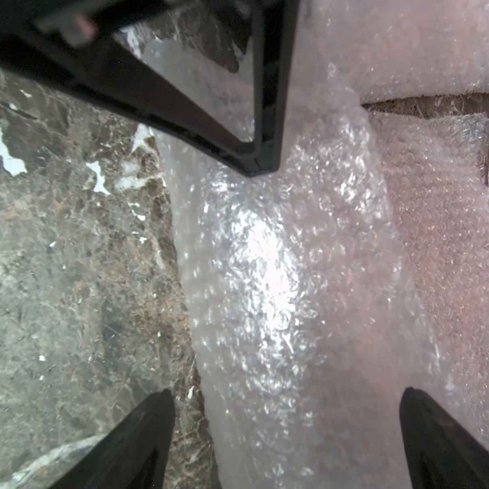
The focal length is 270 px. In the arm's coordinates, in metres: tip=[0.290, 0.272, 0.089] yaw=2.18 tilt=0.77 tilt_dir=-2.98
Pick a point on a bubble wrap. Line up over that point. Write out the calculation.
Bubble wrap: pixel (406, 48)
Going straight down, the gripper lands at: (235, 367)
Gap right in the image ~ 0.081 m
Gap up in the image ~ 0.177 m
Image right, in the arm's axes = (cos(yaw), sin(yaw)) = (cos(2.18), sin(2.18)) = (-0.572, 0.820)
Image up, in the arm's axes = (-sin(yaw), cos(yaw)) = (-0.820, -0.572)
Move = gap right * image right + gap up * image up = 0.081 * (-0.572, 0.820) + 0.177 * (-0.820, -0.572) = (-0.191, -0.035) m
Target = tip + move = (0.290, 0.272) + (-0.191, -0.035) = (0.099, 0.237) m
Distance to move = sqrt((-0.191)**2 + (-0.035)**2) = 0.194 m
Already lined up (within 0.02 m)? 0.194 >= 0.02, so no
